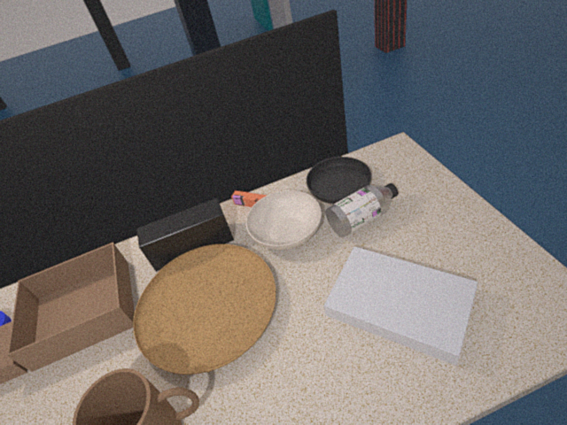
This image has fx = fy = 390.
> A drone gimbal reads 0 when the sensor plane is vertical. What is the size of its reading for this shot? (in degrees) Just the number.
44
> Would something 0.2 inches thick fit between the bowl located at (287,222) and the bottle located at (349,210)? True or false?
true
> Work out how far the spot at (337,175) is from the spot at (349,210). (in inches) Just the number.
7.1
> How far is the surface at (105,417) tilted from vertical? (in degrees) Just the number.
2
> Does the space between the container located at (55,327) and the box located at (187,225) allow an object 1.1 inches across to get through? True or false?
true
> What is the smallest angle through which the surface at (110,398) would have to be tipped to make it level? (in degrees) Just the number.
89
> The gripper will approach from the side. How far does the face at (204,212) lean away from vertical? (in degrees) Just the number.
90
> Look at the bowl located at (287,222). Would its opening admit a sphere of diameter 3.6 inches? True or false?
true
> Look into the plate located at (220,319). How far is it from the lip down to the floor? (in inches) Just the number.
0.8
